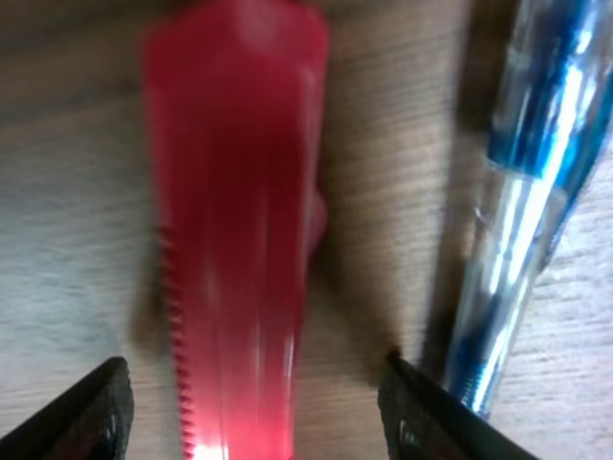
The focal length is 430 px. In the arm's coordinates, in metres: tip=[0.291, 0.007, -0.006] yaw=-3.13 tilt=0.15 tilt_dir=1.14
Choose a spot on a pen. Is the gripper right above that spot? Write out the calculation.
Pen: at (569, 55)
Spot straight below the gripper: (257, 378)
Error right in the image ≈ 0.040 m
Error up in the image ≈ 0.070 m
Image right, in the arm's axes = (cos(yaw), sin(yaw)) = (cos(-3.13), sin(-3.13)) = (-1.000, -0.012)
Image up, in the arm's axes = (-sin(yaw), cos(yaw)) = (0.012, -1.000)
Move = error right × image right + error up × image up = 0.040 × (-1.000, -0.012) + 0.070 × (0.012, -1.000) = (-0.039, -0.070) m
Goal = tip + move = (0.291, 0.007) + (-0.039, -0.070) = (0.252, -0.063) m
Distance to move = √((-0.039)² + (-0.070)²) = 0.080 m
Lined up (within 0.02 m)? 0.080 ≥ 0.02, so no
